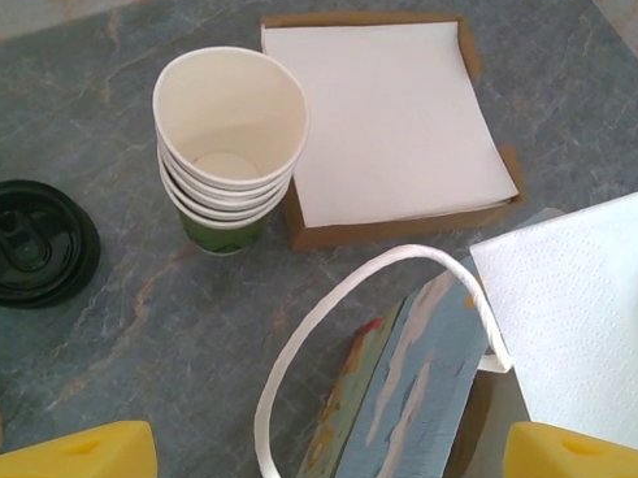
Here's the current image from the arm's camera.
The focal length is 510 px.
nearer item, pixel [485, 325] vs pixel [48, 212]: pixel [485, 325]
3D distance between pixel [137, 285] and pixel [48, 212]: 3.4 inches
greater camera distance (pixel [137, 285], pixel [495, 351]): pixel [137, 285]
